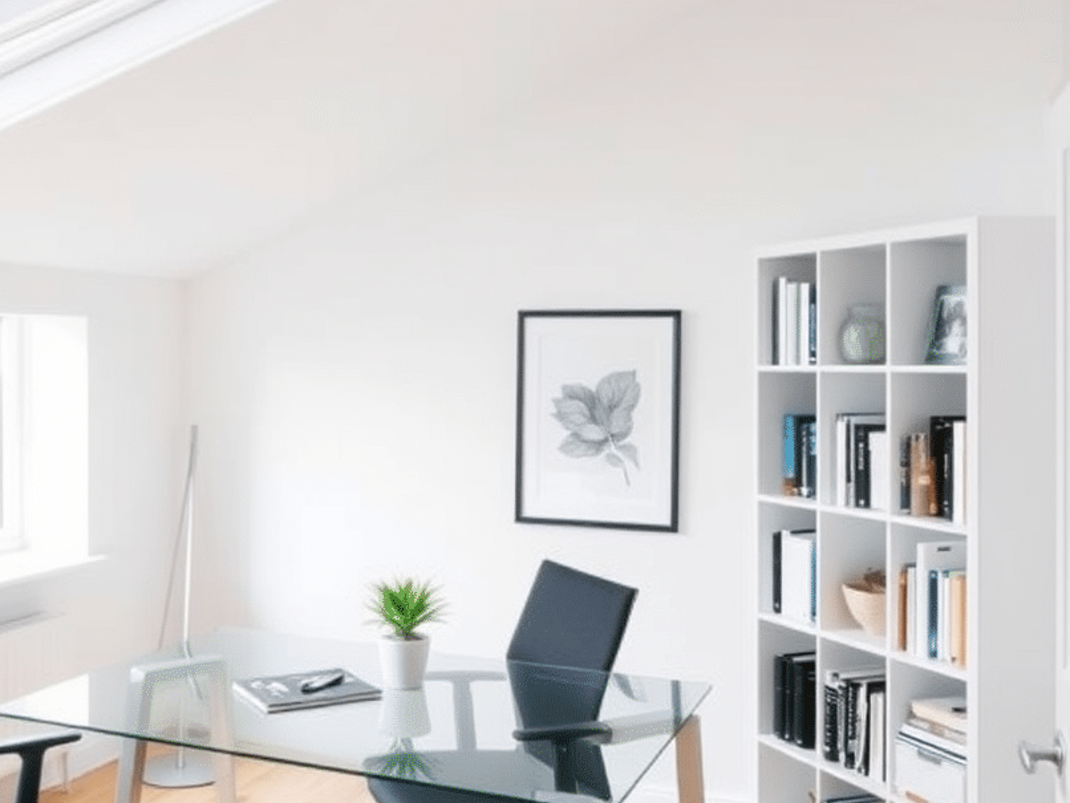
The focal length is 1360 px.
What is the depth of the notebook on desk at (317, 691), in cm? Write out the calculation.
Edge pixels: (247, 698), (375, 686)
Physical span ≈ 30.8 cm
Span in the image = √((375 - 247)² + (698 - 686)²) = 129 px
Depth = focal length × physical span / span in the image = 1360 × 30.8 / 129 = 324.7 cm
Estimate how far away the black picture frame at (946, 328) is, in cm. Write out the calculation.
Edge pixels: (949, 283), (946, 364)
Physical span ≈ 22.2 cm
Span in the image = √((949 - 946)² + (364 - 283)²) = 81 px
Depth = focal length × physical span / span in the image = 1360 × 22.2 / 81 = 372.7 cm
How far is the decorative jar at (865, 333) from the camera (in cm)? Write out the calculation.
Edge pixels: (862, 302), (862, 363)
Physical span ≈ 18.1 cm
Span in the image = 363 - 302 = 61 px
Depth = focal length × physical span / span in the image = 1360 × 18.1 / 61 = 403.5 cm
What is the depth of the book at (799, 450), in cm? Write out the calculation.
Edge pixels: (799, 414), (799, 495)
Physical span ≈ 25.4 cm
Span in the image = 495 - 414 = 81 px
Depth = focal length × physical span / span in the image = 1360 × 25.4 / 81 = 426.5 cm
